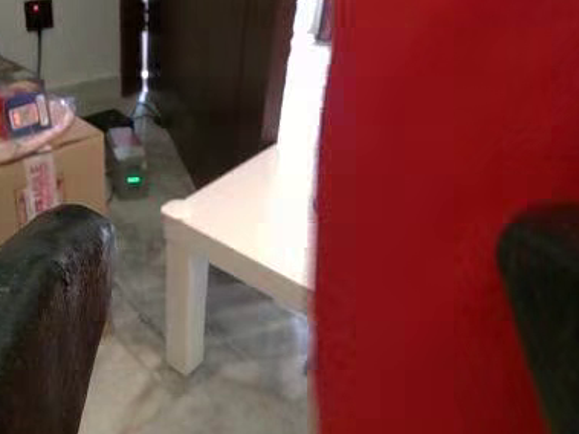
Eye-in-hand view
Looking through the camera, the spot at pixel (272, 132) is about 1.12 m away.
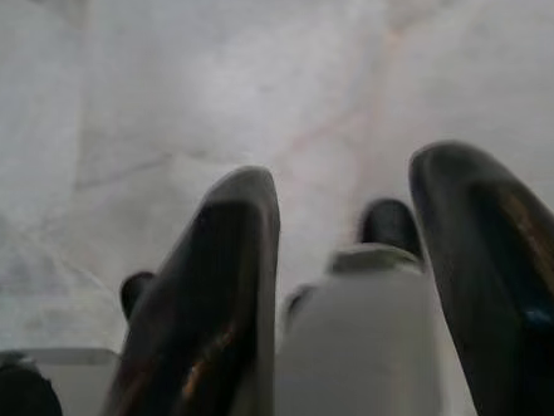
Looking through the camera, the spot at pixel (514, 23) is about 0.57 m away.
